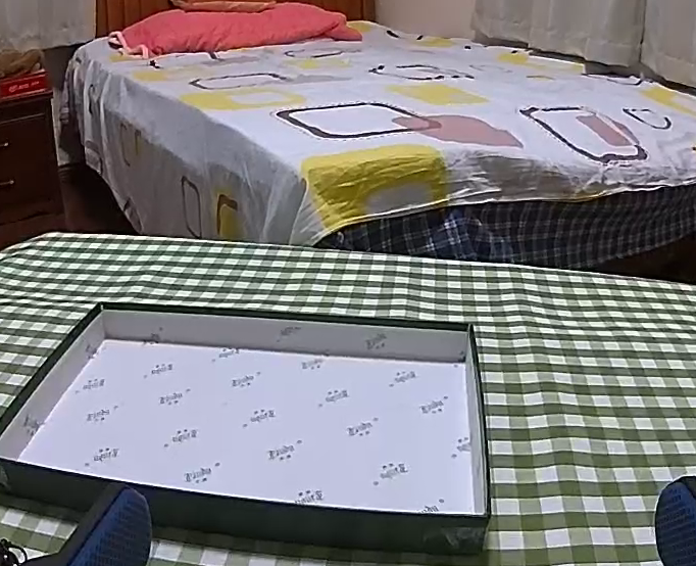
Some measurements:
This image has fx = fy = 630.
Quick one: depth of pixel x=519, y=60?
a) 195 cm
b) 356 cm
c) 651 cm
a) 195 cm
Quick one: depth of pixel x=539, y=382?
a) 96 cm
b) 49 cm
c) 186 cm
b) 49 cm
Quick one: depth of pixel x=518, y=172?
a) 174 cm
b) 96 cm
b) 96 cm
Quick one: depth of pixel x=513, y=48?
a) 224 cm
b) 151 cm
a) 224 cm
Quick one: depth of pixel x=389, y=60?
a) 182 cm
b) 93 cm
a) 182 cm
